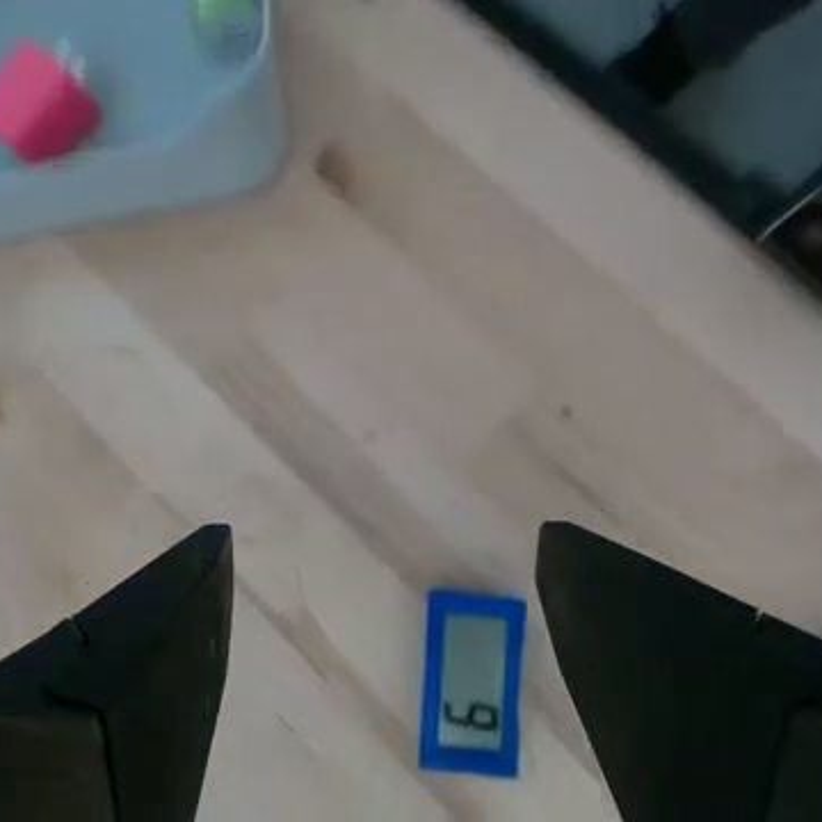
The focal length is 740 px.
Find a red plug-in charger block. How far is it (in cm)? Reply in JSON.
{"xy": [37, 106], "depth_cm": 29.0}
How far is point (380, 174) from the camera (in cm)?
30.4
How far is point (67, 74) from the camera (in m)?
0.292
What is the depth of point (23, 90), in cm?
29.0
